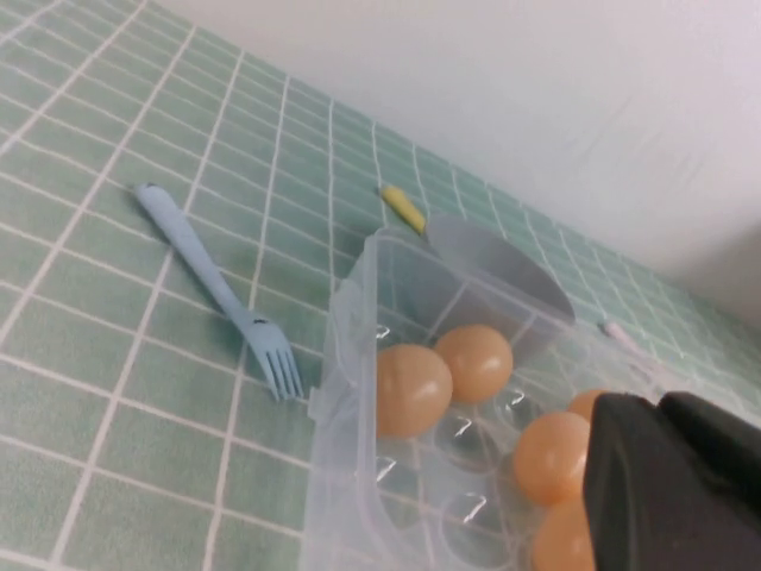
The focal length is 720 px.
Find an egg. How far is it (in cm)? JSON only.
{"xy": [477, 353], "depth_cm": 39.4}
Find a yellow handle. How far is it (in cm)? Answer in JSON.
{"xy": [395, 196], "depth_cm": 61.5}
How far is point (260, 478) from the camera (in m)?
0.30
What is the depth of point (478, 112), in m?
0.77
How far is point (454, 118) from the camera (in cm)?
77.2
